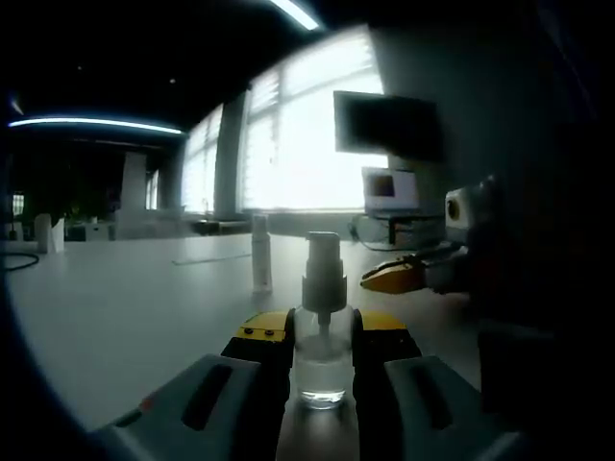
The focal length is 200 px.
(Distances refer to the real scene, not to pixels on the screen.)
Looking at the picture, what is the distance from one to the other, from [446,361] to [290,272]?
0.351 metres

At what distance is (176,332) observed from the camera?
15.4cm

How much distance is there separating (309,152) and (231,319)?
5.580 ft

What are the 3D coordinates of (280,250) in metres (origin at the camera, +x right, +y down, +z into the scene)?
(-0.100, 0.085, 0.724)

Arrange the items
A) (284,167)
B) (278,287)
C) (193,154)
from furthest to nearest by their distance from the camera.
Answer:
(193,154)
(284,167)
(278,287)

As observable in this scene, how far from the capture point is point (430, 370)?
4.8cm

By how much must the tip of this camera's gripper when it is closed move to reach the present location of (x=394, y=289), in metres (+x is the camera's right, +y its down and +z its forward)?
(0.092, 0.015, 0.065)

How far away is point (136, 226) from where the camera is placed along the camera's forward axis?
0.854 metres

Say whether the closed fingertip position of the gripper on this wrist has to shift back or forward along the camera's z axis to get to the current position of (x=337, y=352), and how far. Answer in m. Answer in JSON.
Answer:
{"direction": "back", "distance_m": 0.040}

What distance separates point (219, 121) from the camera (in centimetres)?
268.5

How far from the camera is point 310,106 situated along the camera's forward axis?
1699 mm

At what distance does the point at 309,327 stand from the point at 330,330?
0.011 m

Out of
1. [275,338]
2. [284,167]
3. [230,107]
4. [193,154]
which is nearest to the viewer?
[275,338]

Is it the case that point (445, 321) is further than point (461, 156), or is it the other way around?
point (461, 156)

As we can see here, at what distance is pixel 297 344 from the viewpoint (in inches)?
3.65

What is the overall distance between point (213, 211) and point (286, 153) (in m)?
1.448

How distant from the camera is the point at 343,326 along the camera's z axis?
86mm

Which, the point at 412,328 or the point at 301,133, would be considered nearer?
the point at 412,328

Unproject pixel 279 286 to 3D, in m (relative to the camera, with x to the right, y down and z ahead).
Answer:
(-0.048, 0.102, 0.331)

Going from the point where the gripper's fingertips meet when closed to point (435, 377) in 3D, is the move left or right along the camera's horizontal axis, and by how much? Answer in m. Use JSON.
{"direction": "right", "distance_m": 0.045}

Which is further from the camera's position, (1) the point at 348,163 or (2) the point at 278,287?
(1) the point at 348,163

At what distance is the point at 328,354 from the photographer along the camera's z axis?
0.278ft

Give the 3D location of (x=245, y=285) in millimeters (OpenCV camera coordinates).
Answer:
(-107, 102, 328)

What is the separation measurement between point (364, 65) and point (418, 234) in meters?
1.546

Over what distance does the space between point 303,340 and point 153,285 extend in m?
0.327

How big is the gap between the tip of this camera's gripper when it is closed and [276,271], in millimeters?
317

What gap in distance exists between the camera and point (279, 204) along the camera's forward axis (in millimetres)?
1947
